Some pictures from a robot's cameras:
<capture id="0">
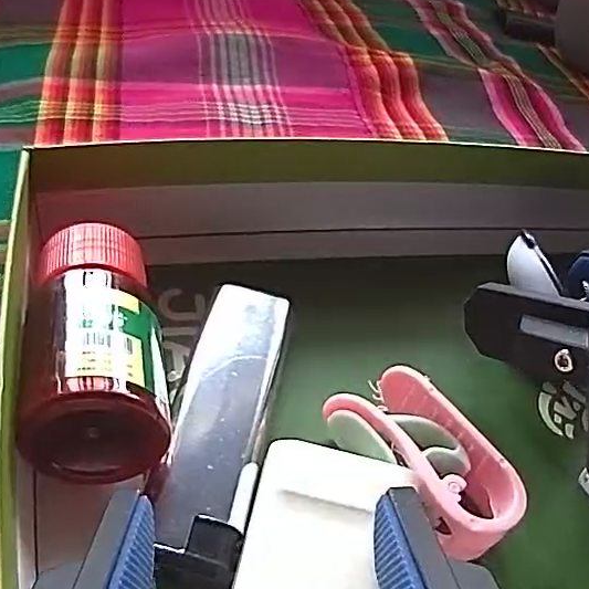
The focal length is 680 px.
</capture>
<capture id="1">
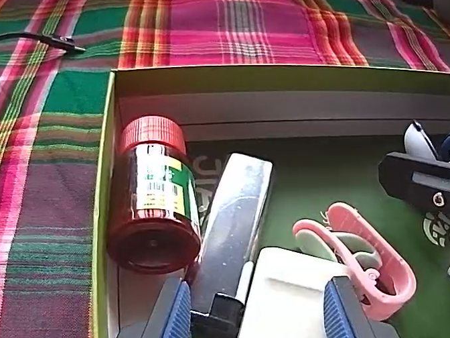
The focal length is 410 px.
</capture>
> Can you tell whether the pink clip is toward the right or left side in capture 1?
right
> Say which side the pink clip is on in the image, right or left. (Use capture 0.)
right
